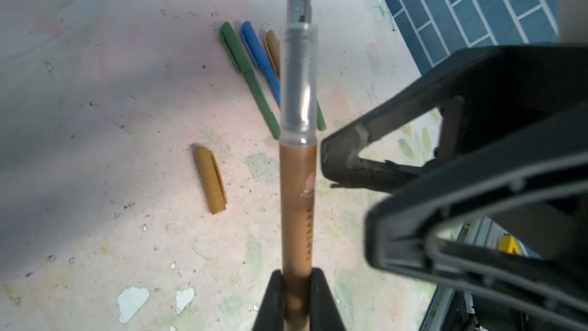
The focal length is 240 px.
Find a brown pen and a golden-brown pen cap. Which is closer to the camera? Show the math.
Brown pen: pixel (294, 273), depth ≈ 8.1 cm
Golden-brown pen cap: pixel (206, 160), depth ≈ 21.6 cm
Depths: 8.1 < 21.6
Closer to the camera: brown pen
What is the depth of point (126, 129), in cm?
19.4
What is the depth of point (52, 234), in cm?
15.5
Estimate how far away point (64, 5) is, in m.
0.19
